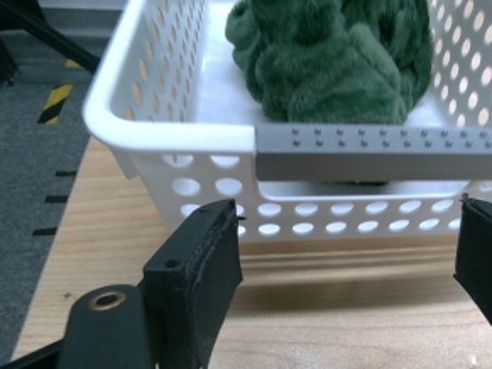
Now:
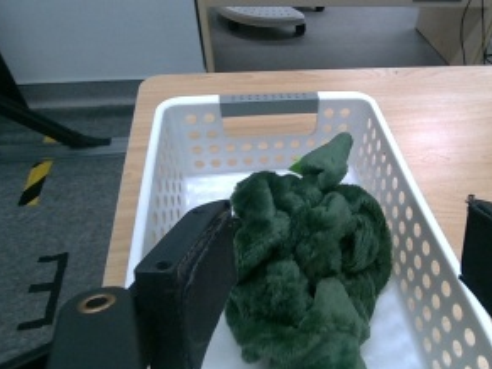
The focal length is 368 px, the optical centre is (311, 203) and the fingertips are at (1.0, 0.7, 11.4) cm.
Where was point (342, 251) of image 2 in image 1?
[381, 33]
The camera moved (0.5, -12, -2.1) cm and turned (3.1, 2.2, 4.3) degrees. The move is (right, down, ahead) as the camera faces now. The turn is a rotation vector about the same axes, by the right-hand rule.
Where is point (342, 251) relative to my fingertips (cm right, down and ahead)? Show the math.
In image 1: (381, 33)
Lens distortion: small
Corrected for the turn = (381, 33) rotated by (-3.1, -2.2, -4.3) degrees = (353, 53)
Parallax in y = 53 - 251 = -198 px
Pixels from centre = 53 - 203 = -150 px
Depth = (focal length * move down - pixels from centre * move ahead) / parallax = (368 * (-12) - (-150) * (-2.1)) / (-198) = (-4416 - 315) / (-198) = -4731 / (-198) = 23.9 cm
Right of the camera = (x - centre x) * depth / focal length = (342 - 311) * 23.9 / 368 = 2.0 cm
Down from the camera = (y - centre y) * depth / focal length = (251 - 203) * 23.9 / 368 = 3.1 cm
Offset = (right, down, depth) - fingertips = (2.0, 3.1, 23.9) - (1.0, 0.7, 11.4) = (1.0, 2.4, 12.5) cm
Would closing now pinch that exact spot? no
